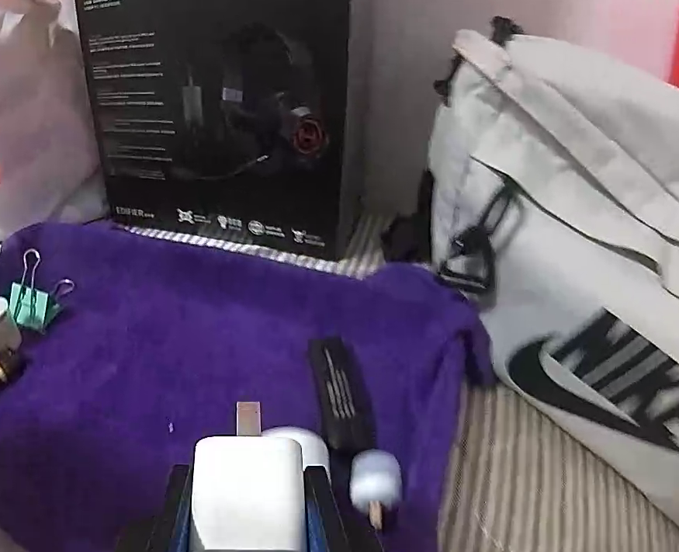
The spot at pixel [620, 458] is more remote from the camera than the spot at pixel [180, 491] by 126 millimetres.
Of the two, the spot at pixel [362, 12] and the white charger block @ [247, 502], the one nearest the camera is the white charger block @ [247, 502].
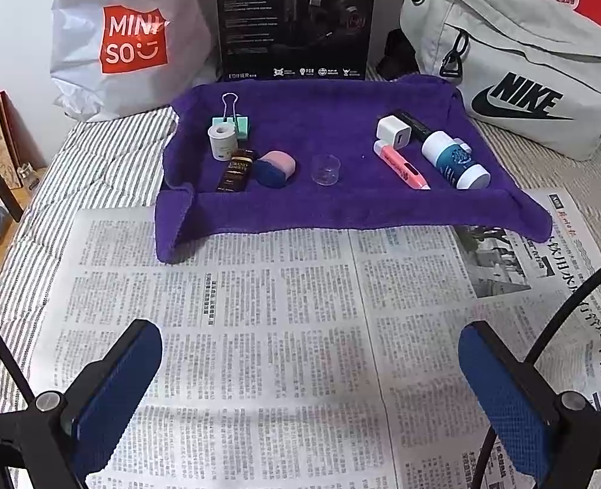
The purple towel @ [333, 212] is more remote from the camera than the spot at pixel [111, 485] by 127 millimetres.
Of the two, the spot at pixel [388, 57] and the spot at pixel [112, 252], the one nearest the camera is the spot at pixel [112, 252].
